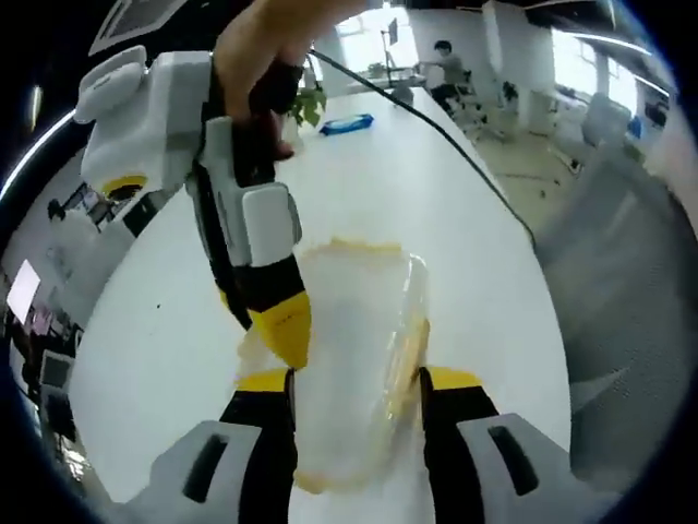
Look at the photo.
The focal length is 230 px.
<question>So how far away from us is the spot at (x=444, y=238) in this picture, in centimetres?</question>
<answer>27.4 centimetres</answer>
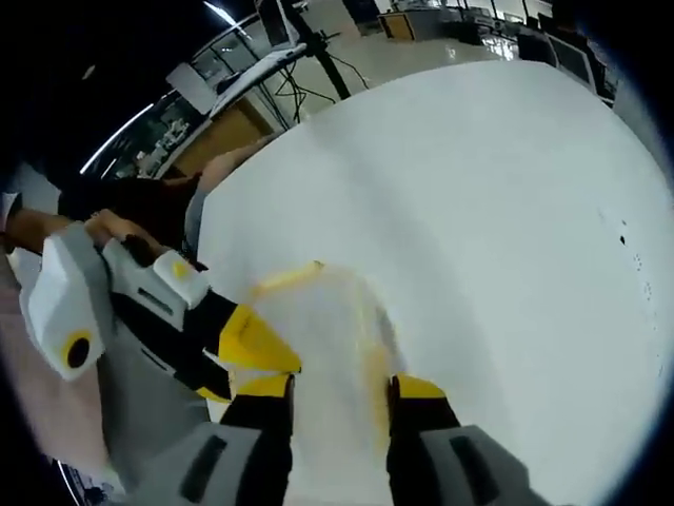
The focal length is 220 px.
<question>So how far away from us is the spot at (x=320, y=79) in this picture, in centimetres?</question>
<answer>163.8 centimetres</answer>
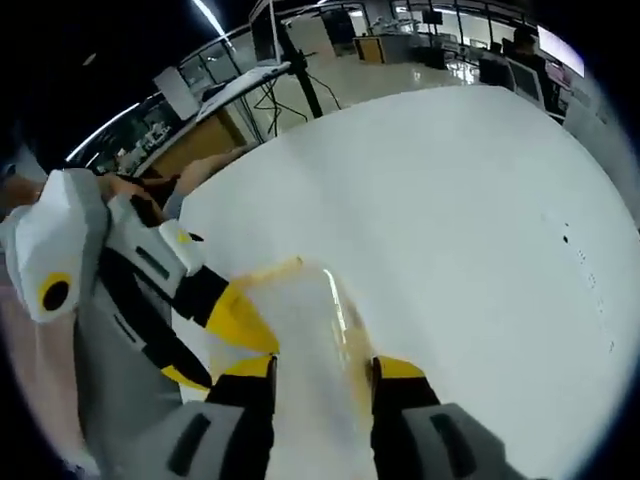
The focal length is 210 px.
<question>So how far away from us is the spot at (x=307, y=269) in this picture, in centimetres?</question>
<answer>23.9 centimetres</answer>
